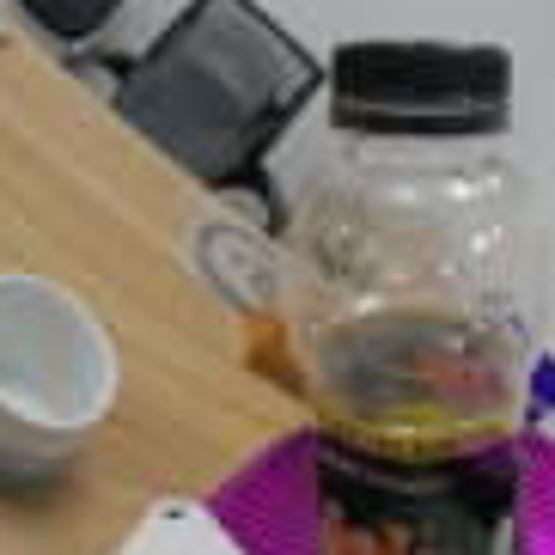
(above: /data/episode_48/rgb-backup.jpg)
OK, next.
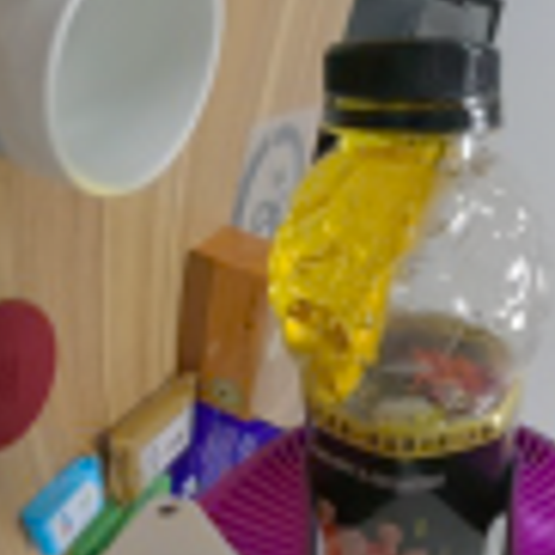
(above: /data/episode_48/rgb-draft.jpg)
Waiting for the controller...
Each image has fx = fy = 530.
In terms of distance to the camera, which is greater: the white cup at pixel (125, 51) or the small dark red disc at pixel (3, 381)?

the small dark red disc

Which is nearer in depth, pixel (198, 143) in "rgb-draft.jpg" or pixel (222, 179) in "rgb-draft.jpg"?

pixel (198, 143) in "rgb-draft.jpg"

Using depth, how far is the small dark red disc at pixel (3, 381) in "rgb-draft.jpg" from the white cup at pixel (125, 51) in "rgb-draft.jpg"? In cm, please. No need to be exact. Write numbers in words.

eighteen centimetres

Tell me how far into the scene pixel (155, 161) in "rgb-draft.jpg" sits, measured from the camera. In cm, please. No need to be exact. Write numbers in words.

nineteen centimetres

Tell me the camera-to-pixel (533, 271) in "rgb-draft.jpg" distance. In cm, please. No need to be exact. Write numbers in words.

nine centimetres

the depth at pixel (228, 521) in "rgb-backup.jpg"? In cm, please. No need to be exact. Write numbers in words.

ten centimetres

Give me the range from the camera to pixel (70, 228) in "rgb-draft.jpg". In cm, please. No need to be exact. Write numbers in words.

twenty-nine centimetres

